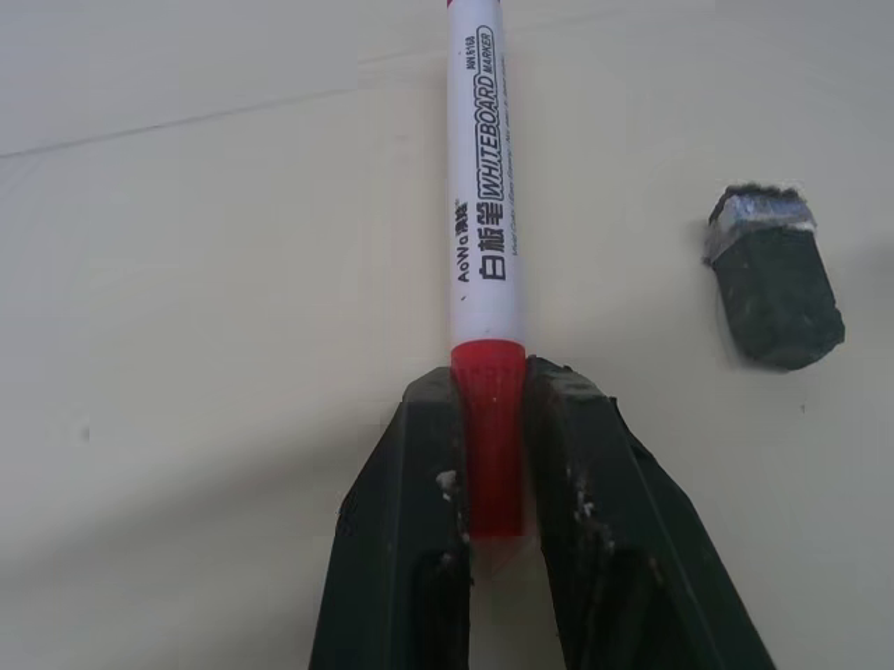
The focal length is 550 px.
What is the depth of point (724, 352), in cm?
11.4
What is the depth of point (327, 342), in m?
0.107
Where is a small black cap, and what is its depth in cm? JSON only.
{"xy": [775, 277], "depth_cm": 10.6}
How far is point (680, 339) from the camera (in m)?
0.114
